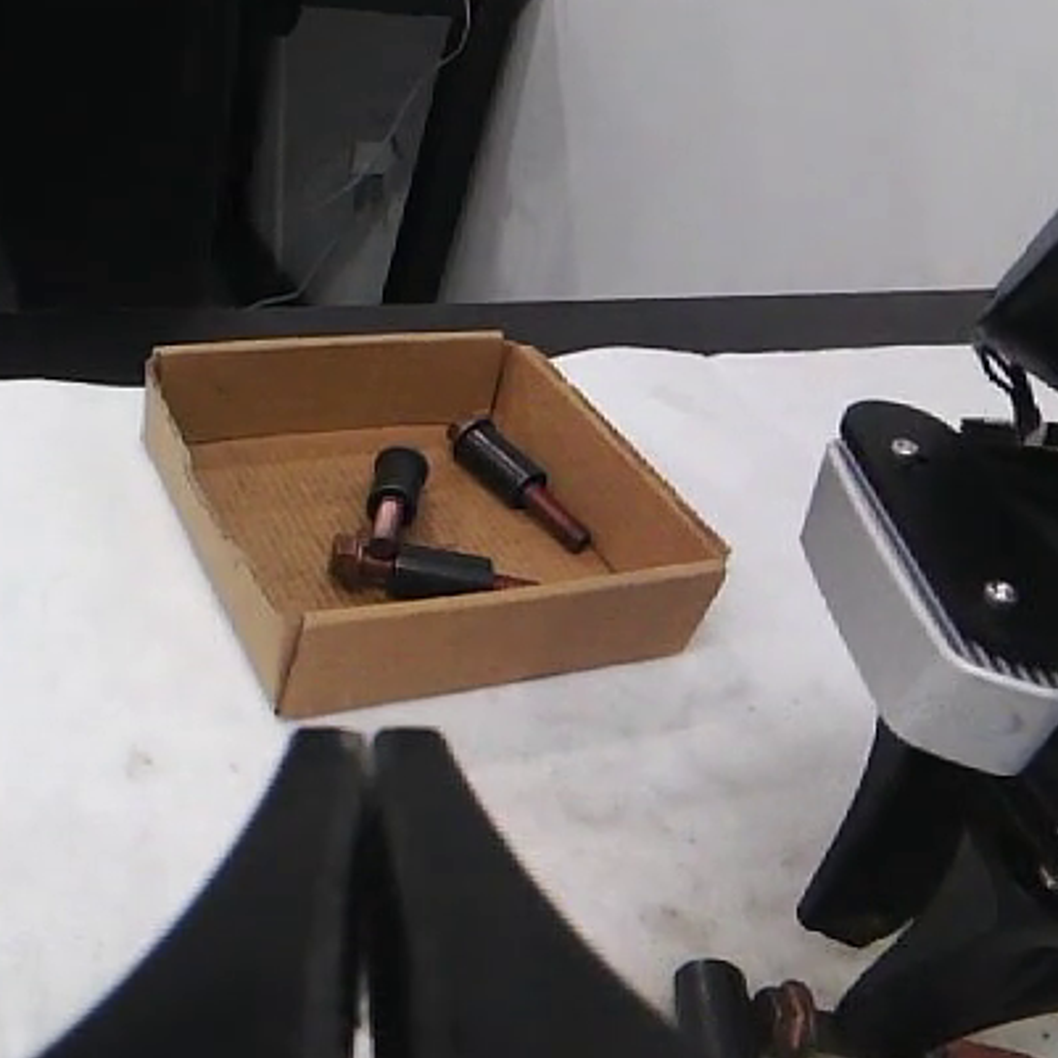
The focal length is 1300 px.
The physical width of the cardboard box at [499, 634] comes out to 16.9cm.
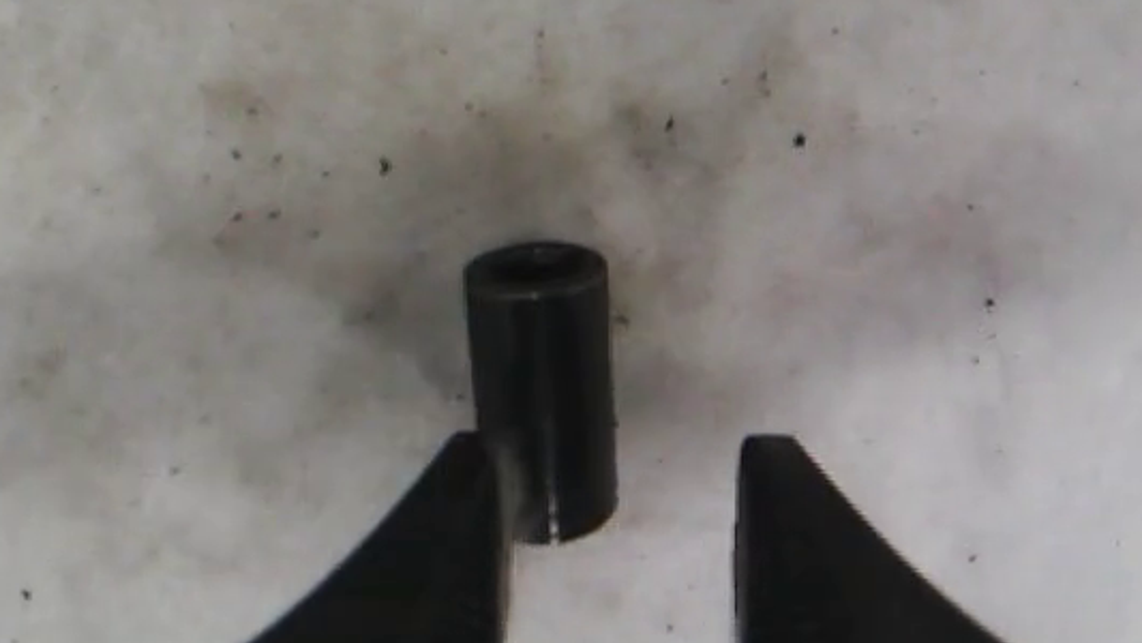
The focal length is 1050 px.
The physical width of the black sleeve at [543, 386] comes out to 1.7cm.
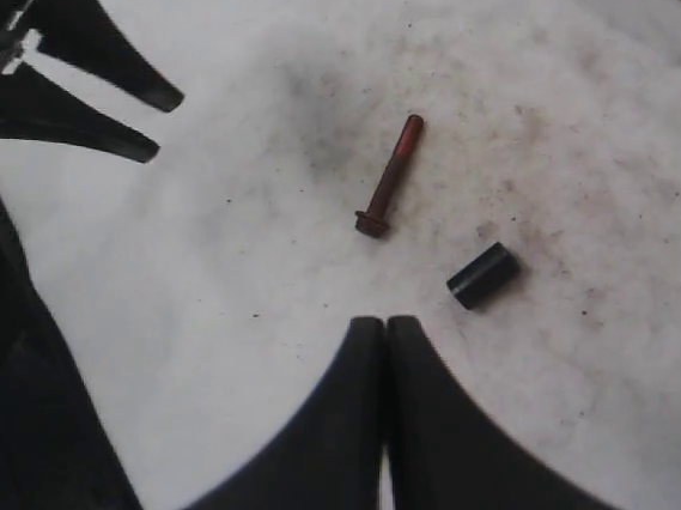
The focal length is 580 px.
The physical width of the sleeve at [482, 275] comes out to 1.7cm.
